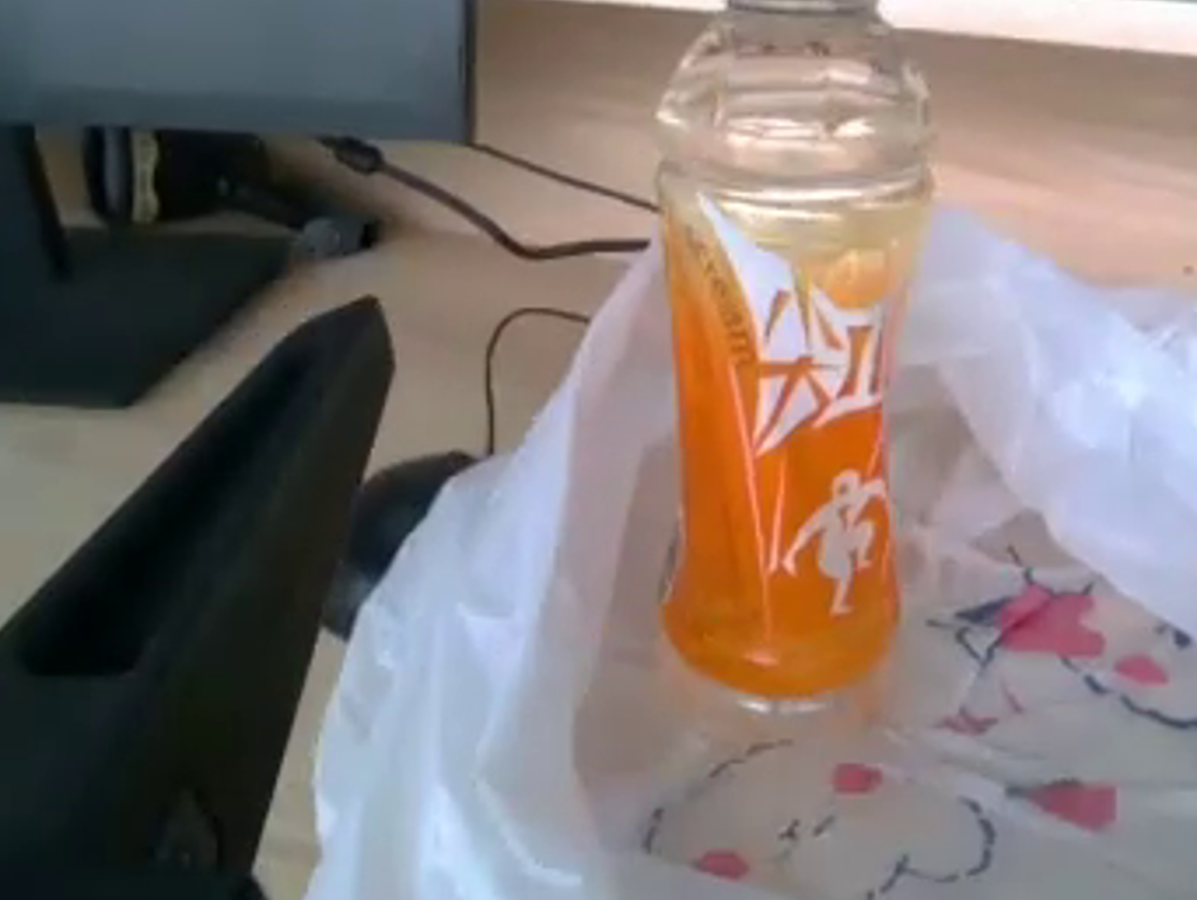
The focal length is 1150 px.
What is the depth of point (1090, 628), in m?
0.361
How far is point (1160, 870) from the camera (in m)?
0.279
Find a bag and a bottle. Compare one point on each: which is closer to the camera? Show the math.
Bag: at (1100, 786), depth ≈ 30.4 cm
Bottle: at (789, 117), depth ≈ 24.4 cm
Comparison: 24.4 < 30.4
Closer to the camera: bottle
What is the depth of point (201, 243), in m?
0.606
